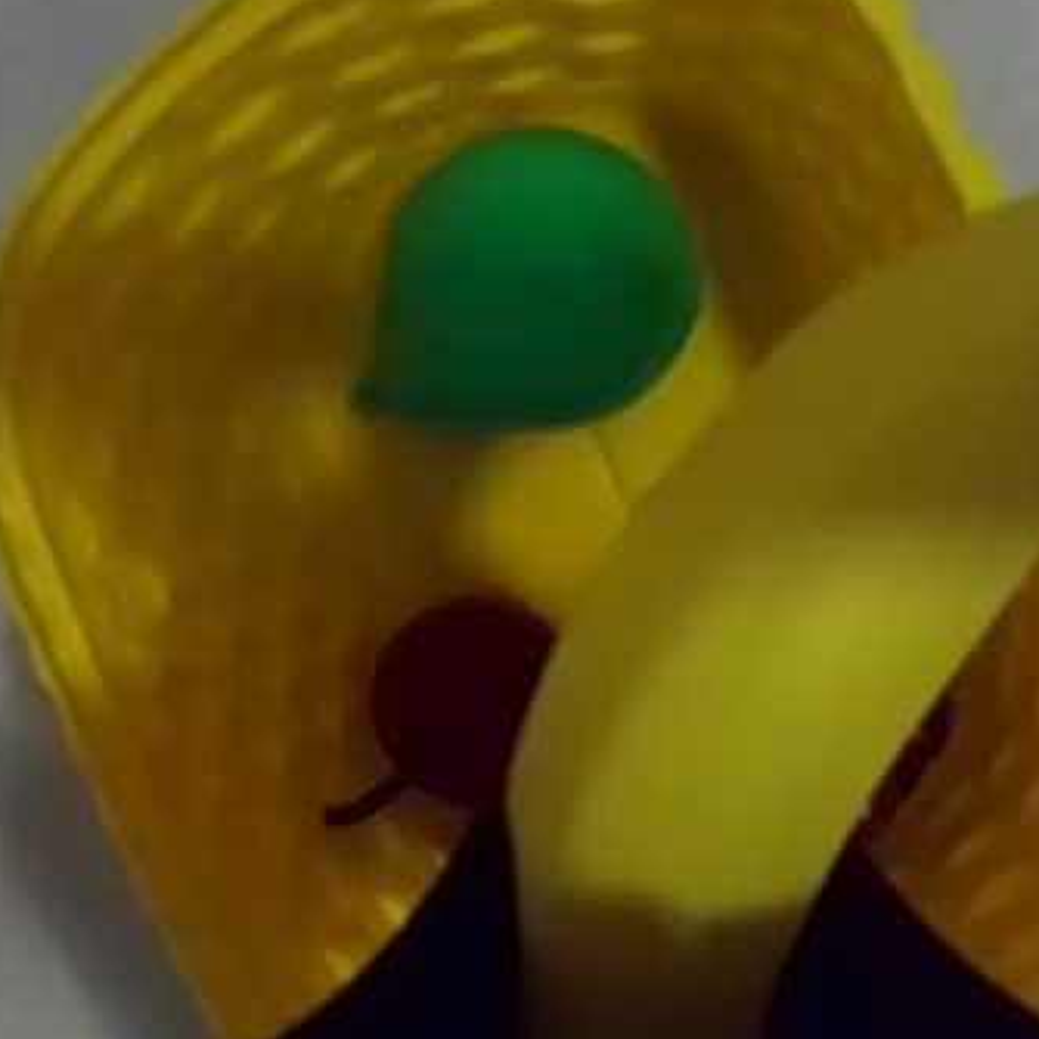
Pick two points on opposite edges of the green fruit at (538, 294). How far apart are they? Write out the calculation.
Real size ≈ 6.1 cm
Edge pixels: (511, 425), (573, 131)
Size in pixels = √((573 - 511)² + (425 - 131)²) = 300 px
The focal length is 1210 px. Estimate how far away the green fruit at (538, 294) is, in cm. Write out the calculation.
Distance from the camera = focal length · real size / size in pixels = 1210 · 6.1 / 300 = 24.6 cm
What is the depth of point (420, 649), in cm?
26.5
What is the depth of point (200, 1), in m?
0.316
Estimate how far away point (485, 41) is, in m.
0.221
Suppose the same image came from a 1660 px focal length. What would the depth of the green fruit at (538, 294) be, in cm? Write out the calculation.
Distance from the camera = focal length · real size / size in pixels = 1660 · 6.1 / 300 = 33.8 cm
